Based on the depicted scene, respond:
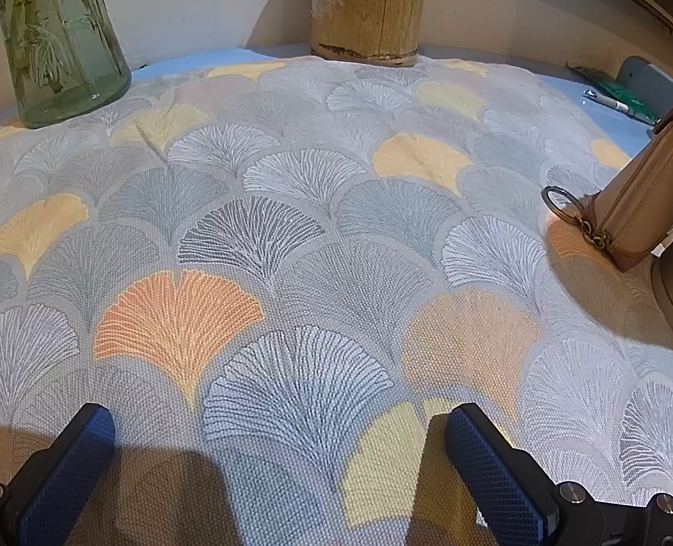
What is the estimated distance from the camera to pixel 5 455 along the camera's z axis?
82 millimetres

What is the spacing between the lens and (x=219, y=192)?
0.166 metres

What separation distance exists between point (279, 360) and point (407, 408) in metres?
0.042

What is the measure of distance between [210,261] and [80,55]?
21.4 centimetres

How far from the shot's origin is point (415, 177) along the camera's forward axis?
18.8 cm

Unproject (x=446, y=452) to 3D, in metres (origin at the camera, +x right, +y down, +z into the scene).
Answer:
(0.034, 0.052, 0.106)

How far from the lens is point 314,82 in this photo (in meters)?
0.245

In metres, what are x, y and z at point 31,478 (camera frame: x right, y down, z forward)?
(-0.064, 0.044, 0.057)

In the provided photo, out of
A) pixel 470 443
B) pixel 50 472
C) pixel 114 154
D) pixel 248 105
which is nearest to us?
pixel 50 472

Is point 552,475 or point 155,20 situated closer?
point 552,475

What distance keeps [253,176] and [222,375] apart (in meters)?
0.098

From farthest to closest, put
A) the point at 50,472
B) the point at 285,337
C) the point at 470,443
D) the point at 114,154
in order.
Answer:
the point at 114,154 → the point at 285,337 → the point at 470,443 → the point at 50,472

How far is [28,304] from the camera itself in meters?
0.119

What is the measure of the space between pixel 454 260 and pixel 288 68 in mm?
191

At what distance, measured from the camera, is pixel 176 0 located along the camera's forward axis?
0.852 ft

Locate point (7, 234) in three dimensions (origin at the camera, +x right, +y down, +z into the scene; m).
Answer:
(-0.155, -0.021, 0.140)

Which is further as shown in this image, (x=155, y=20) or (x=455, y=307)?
(x=155, y=20)

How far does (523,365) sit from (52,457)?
146mm

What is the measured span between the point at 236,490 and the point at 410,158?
0.171 meters

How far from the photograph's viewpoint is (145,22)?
0.262 m

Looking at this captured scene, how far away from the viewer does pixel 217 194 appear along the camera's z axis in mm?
166

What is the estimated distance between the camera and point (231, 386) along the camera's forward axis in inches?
4.42

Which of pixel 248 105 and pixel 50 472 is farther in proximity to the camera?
pixel 248 105
